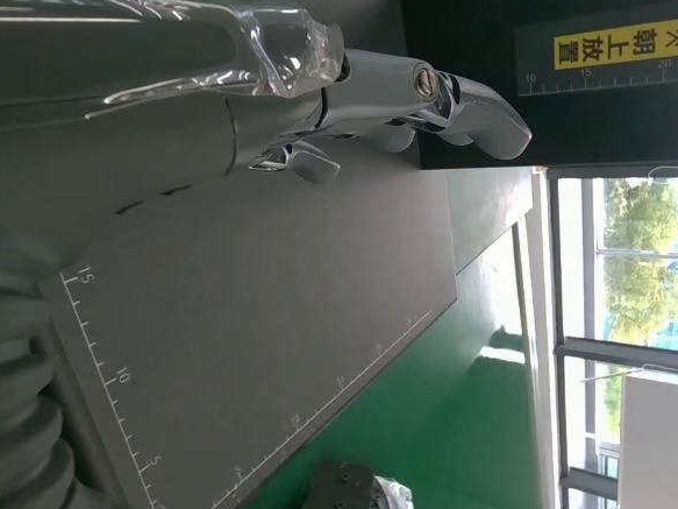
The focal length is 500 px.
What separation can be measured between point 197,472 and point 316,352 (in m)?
0.094

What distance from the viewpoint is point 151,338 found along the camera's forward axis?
0.214m

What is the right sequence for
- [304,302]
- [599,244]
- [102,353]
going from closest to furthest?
[102,353], [304,302], [599,244]

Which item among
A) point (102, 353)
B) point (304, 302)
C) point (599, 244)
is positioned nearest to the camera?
point (102, 353)

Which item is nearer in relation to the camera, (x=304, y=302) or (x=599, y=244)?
(x=304, y=302)

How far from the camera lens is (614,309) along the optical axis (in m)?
1.463

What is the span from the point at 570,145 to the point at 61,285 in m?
0.276

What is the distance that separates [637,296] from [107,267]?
5.143ft

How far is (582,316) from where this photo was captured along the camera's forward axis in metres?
1.511

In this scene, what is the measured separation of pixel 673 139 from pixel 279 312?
24.0 cm

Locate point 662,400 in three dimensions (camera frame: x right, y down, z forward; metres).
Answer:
(0.940, 0.424, 1.338)

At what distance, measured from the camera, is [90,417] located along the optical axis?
0.197 metres

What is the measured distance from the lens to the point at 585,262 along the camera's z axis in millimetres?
1475

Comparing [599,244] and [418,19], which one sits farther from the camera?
[599,244]

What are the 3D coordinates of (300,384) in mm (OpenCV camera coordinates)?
(-21, 75, 289)

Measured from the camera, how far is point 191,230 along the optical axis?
9.10 inches

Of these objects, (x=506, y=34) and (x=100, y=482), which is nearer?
(x=100, y=482)

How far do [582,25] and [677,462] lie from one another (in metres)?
1.567

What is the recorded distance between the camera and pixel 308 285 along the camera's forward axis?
0.294 metres

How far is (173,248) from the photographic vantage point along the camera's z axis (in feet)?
0.734

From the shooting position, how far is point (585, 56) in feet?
0.908

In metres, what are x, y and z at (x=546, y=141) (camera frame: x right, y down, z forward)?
(0.131, -0.072, 0.306)
